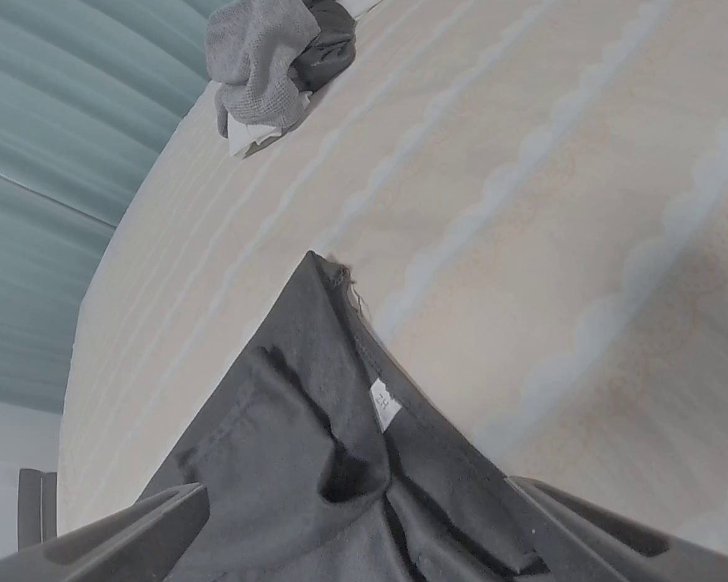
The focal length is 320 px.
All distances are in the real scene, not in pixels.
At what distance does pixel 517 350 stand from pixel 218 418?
18.8 cm

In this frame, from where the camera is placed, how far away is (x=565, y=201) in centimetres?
12.6

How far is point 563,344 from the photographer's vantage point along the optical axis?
0.11m

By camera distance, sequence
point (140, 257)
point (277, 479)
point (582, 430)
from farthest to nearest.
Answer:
point (140, 257) → point (277, 479) → point (582, 430)

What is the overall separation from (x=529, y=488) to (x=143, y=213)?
3.116 ft

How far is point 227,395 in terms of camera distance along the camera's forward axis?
0.649 ft

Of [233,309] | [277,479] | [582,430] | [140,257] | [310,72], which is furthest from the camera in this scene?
[140,257]

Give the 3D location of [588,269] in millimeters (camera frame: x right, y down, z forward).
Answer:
(87, -10, 111)

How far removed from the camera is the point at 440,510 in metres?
0.10

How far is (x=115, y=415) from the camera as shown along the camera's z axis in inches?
14.41

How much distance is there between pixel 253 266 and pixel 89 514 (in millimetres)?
544

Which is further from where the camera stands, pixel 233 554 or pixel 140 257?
pixel 140 257

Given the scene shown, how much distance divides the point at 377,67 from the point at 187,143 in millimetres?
632

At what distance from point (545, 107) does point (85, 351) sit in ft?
3.46

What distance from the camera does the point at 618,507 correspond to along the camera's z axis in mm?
74

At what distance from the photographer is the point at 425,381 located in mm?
134

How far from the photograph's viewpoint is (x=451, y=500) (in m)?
0.10

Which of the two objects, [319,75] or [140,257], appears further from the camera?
[140,257]

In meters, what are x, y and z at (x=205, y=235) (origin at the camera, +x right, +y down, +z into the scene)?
(-0.181, -0.067, 0.346)

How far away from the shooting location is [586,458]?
87 millimetres

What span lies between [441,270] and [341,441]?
0.303 ft

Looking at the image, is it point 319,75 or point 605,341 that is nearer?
point 605,341

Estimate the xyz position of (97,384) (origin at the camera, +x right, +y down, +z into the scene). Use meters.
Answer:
(-0.518, 0.170, 0.488)
